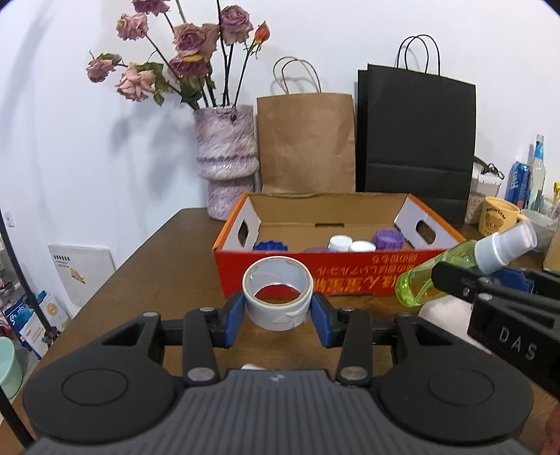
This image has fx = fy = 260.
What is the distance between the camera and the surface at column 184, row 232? approximately 511 mm
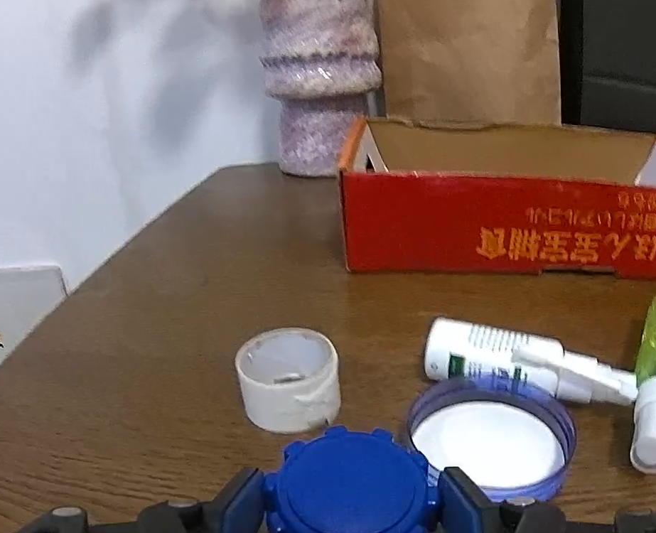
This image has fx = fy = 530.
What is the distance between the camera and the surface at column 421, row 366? approximately 258 mm
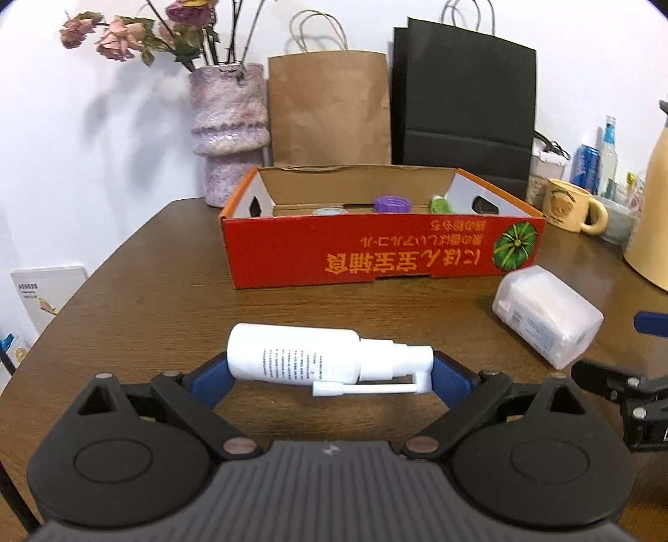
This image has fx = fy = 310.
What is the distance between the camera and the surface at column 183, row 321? approximately 242 mm
